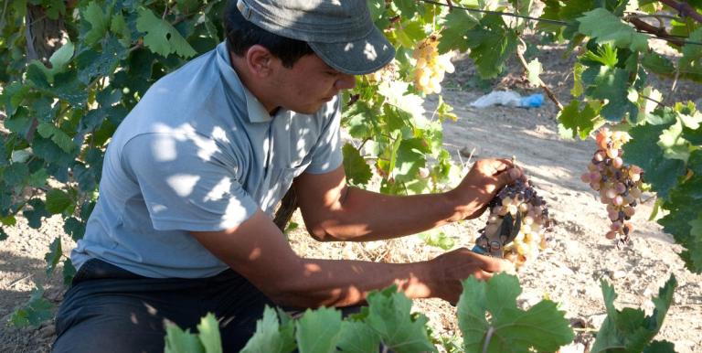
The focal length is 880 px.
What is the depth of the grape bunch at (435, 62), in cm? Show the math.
Edges: (433, 35), (433, 93)
Physical size ≈ 24.1 cm
Size in pixels = 93 − 35 = 58 px
Depth = focal length × physical size / size in pixels = 880 × 24.1 / 58 = 365.7 cm
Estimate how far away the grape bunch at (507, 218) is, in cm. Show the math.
Edges: (529, 180), (500, 257)
Physical size ≈ 23.0 cm
Size in pixels = √((529 − 500)² + (257 − 180)²) = 82 px
Depth = focal length × physical size / size in pixels = 880 × 23.0 / 82 = 246.8 cm
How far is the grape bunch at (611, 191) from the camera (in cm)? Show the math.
Edges: (595, 137), (633, 230)
Physical size ≈ 27.2 cm
Size in pixels = √((633 − 595)² + (230 − 137)²) = 100 px
Depth = focal length × physical size / size in pixels = 880 × 27.2 / 100 = 239.4 cm
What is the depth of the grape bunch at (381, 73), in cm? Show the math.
Edges: (365, 79), (397, 61)
Physical size ≈ 14.6 cm
Size in pixels = √((397 − 365)² + (79 − 61)²) = 37 px
Depth = focal length × physical size / size in pixels = 880 × 14.6 / 37 = 347.2 cm
